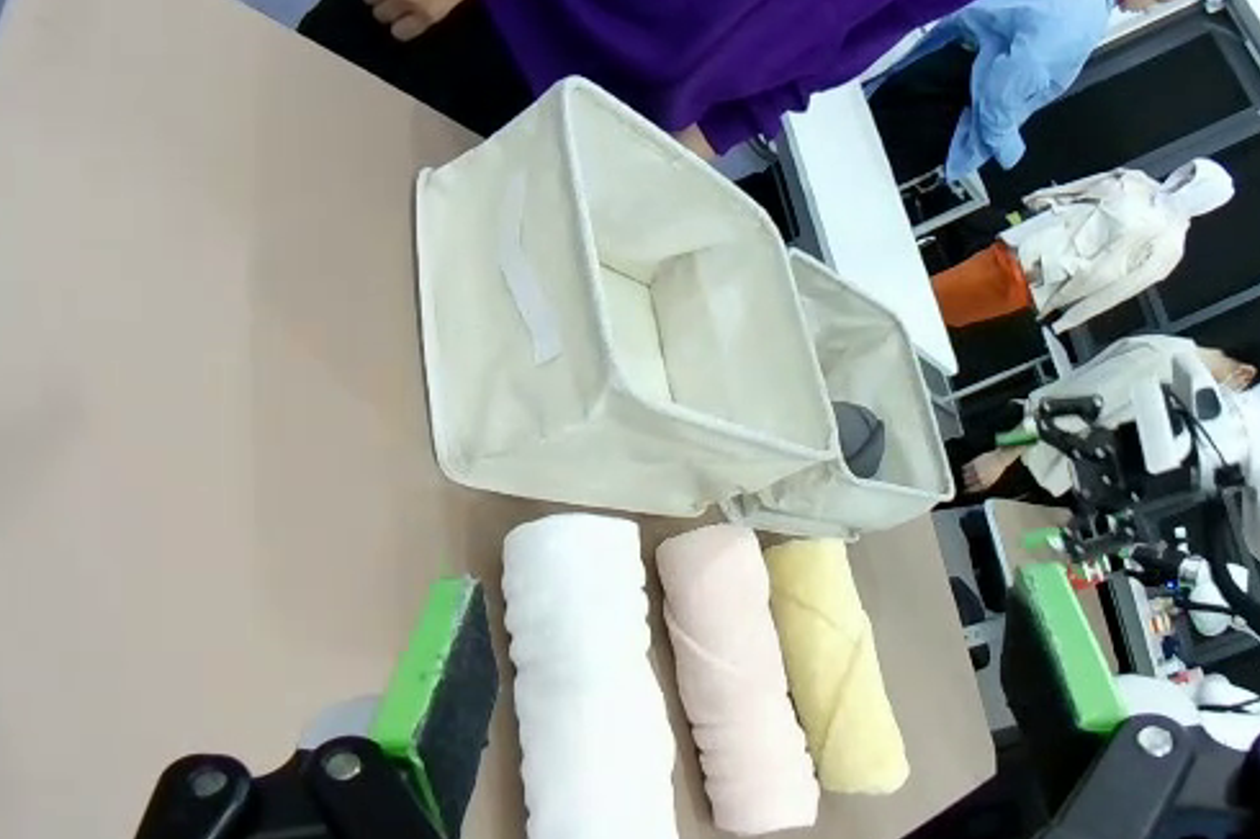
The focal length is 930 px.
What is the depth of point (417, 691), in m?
0.109
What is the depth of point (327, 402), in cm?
45.8
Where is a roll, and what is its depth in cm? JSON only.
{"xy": [729, 662], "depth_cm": 59.3}
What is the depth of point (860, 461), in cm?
89.4
